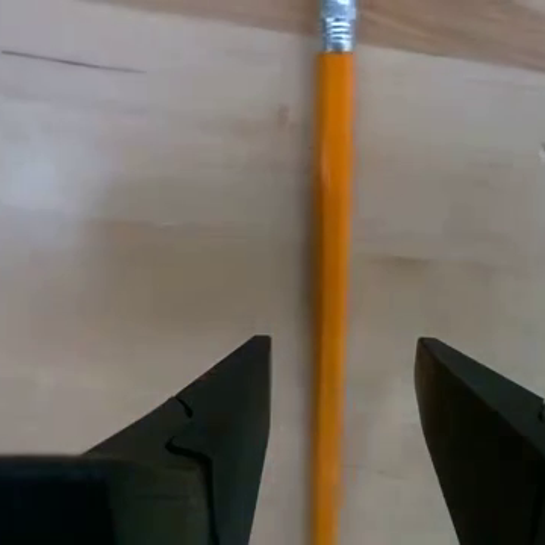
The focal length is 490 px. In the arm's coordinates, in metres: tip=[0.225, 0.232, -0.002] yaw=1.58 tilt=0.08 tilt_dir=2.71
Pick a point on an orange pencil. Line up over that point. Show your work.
Orange pencil: pixel (332, 227)
Going straight down, the gripper lands at: (348, 345)
Offset right in the image ≈ -0.004 m
Offset up in the image ≈ 0.029 m
Image right, in the arm's axes = (cos(yaw), sin(yaw)) = (cos(1.58), sin(1.58)) = (-0.009, 1.000)
Image up, in the arm's axes = (-sin(yaw), cos(yaw)) = (-1.000, -0.009)
Move = offset right × image right + offset up × image up = -0.004 × (-0.009, 1.000) + 0.029 × (-1.000, -0.009) = (-0.029, -0.004) m
Target = tip + move = (0.225, 0.232) + (-0.029, -0.004) = (0.196, 0.228) m
Distance to move = √((-0.029)² + (-0.004)²) = 0.029 m
Lined up already (within 0.02 m)? 0.029 ≥ 0.02, so no
